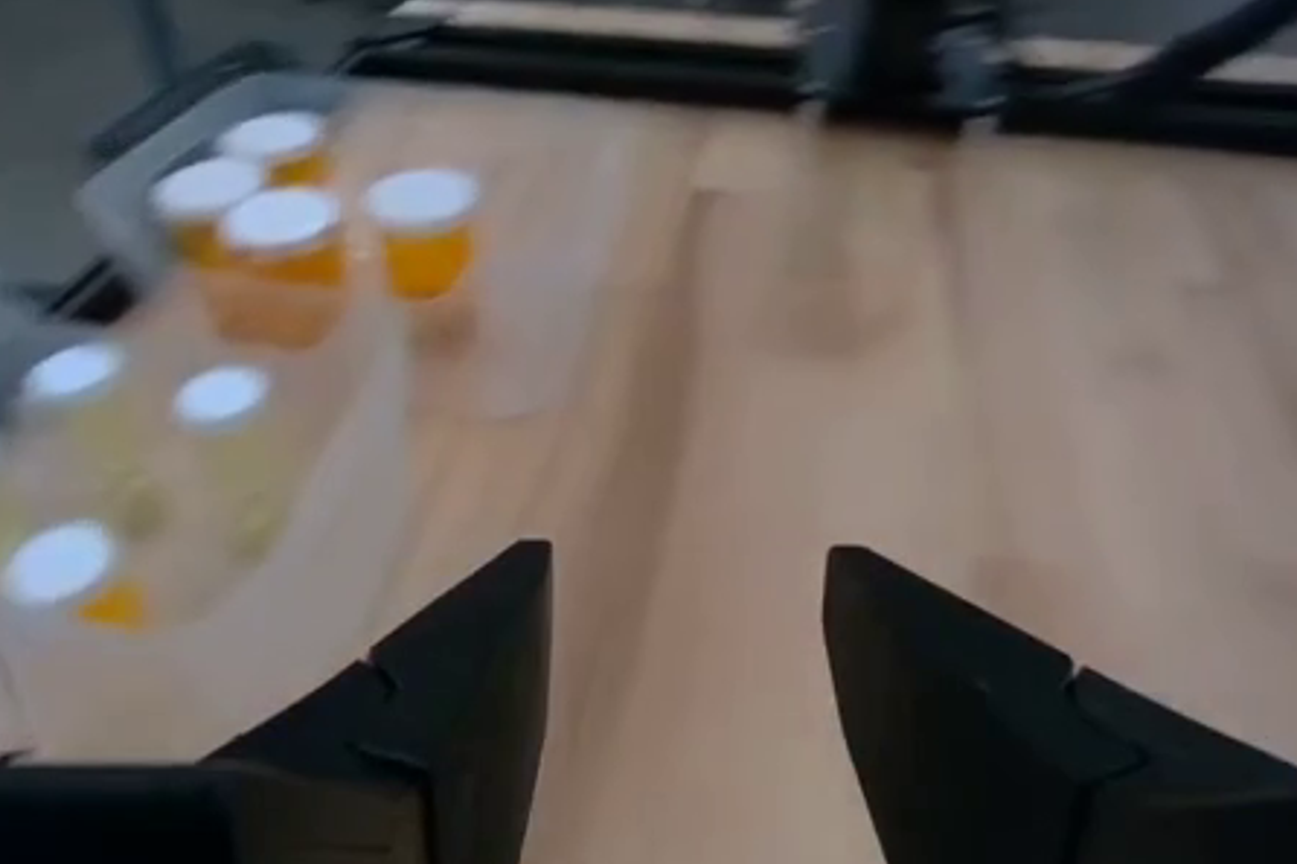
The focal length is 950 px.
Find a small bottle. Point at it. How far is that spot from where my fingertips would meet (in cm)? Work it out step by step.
Where the fingertips would meet: at (707, 600), depth ≈ 11.0 cm
Small bottle: at (280, 138), depth ≈ 42.4 cm
Ahead = object depth − fingertip depth = 42.4 − 11.0 = 31.4 cm
Right of the fingertips ≈ -16.3 cm
Down from the fingertips ≈ -15.3 cm
Straight-line distance = √(ahead² + right² + down²) = √(31.4² + (-16.3)² + (-15.3)²) = 38.5 cm
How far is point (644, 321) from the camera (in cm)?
44.3
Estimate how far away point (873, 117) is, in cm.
61.4
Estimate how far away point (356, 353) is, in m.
0.318
